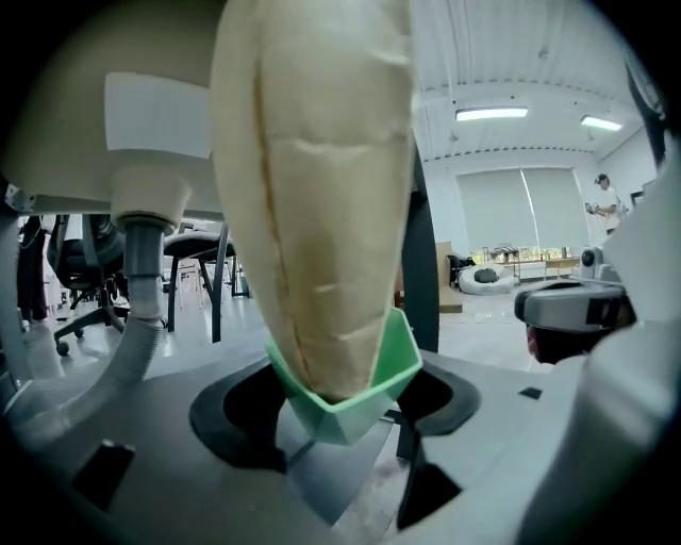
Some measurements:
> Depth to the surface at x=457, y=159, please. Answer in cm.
270.6 cm
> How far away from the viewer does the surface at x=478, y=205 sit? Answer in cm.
268.7 cm
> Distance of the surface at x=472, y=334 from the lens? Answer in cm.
91.9 cm
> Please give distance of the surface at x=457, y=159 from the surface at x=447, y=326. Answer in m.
3.801 m
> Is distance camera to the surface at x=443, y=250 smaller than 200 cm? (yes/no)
no
